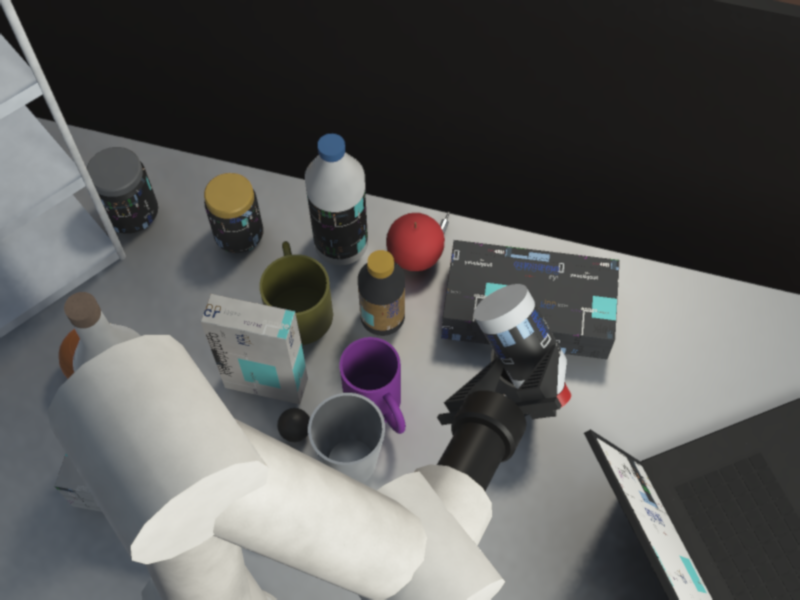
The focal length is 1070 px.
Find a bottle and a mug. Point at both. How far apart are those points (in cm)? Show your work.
Bottle: at (337, 203), depth ≈ 123.9 cm
Mug: at (299, 292), depth ≈ 134.1 cm
Offset across the image ≈ 11.5 cm
Depth offset = 134.1 − 123.9 = 10.2 cm
Distance = √(offset across the image² + depth offset²) = √(11.5² + 10.2²) = 15.4 cm
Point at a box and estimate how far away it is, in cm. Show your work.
Position in the image: (256, 348)
Edges: (207, 338), (303, 359)
Size in the image = √((303 − 207)² + (359 − 338)²) = 98 px
Real size ≈ 11.1 cm
Distance = focal length × real size ÷ size in the image = 1070 × 11.1 ÷ 98 = 121.2 cm
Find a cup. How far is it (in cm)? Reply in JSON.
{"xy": [348, 434], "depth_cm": 123.9}
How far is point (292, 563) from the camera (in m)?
0.708
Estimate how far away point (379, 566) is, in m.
0.734
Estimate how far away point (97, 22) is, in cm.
173.8
